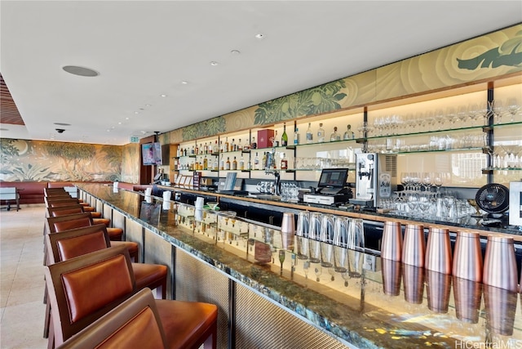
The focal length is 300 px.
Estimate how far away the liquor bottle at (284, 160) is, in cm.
555.1
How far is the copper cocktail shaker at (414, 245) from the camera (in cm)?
118.0
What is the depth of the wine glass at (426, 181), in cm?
366.2
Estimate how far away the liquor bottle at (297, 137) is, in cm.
551.6
